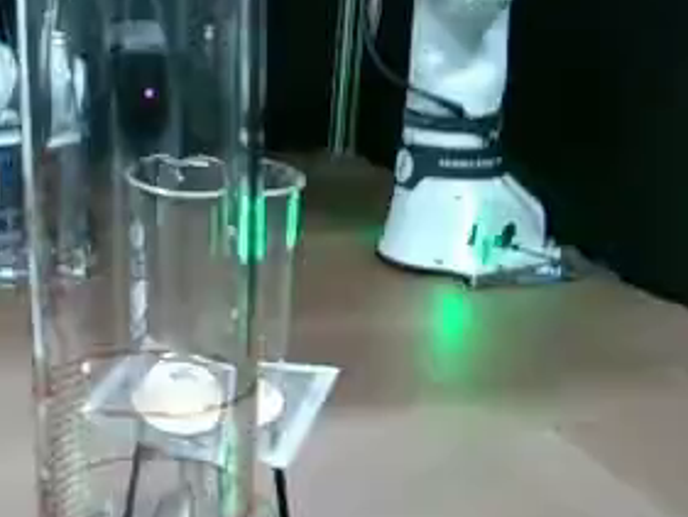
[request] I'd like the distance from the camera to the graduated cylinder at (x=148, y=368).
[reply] 11.8 centimetres
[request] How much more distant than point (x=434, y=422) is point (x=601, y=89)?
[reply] 43.2 centimetres
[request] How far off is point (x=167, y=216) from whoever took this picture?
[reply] 11.6 centimetres
